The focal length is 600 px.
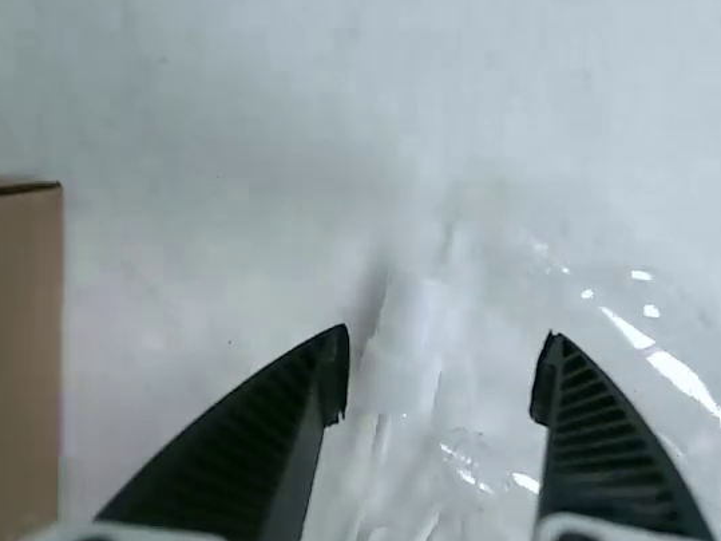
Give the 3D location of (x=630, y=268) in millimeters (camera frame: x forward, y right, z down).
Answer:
(174, 79, -1)

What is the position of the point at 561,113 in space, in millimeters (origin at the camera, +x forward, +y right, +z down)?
(169, 57, -44)

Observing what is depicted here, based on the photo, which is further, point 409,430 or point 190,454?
point 409,430

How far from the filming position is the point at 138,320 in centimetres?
17.7

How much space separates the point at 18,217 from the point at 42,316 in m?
0.029

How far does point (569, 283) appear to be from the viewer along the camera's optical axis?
0.174 meters

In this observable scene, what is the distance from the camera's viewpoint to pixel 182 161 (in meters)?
0.171

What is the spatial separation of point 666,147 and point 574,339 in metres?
0.061

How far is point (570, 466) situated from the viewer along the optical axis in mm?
91

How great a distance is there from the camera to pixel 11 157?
6.73 inches

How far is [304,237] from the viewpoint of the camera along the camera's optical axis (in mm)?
173

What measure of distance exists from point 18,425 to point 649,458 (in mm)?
148

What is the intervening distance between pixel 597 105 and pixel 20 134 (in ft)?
0.523

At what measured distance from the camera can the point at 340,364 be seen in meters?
0.135

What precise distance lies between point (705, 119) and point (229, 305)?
146 mm

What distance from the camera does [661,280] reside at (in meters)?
0.174

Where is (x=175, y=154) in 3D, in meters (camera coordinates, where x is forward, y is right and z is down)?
(0.171, -0.051, -0.032)

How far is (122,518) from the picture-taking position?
83 millimetres

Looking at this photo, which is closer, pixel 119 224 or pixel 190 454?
pixel 190 454

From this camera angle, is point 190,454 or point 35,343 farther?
point 35,343

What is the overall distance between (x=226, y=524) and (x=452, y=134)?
121 millimetres
